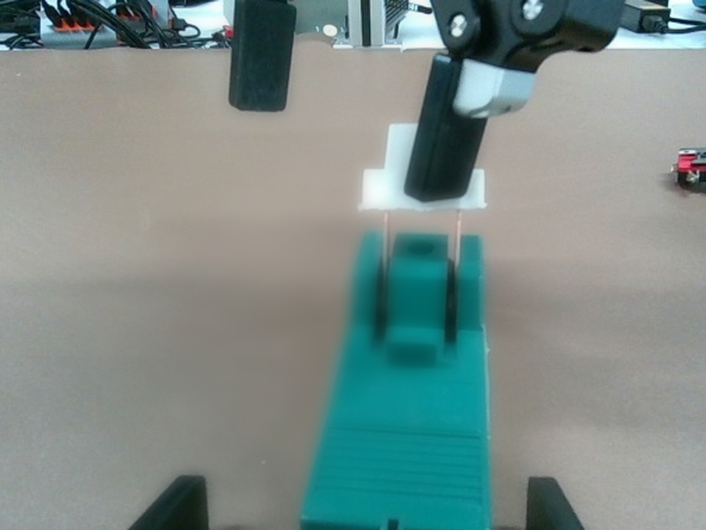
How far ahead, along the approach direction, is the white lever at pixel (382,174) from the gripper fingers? 2.6 centimeters.
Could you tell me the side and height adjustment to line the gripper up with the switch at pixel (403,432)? Right: 1.0 centimeters, up: 3.2 centimeters.
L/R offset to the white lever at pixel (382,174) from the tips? Right: 0.3 centimeters.
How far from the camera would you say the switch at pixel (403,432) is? 13.8 centimeters.
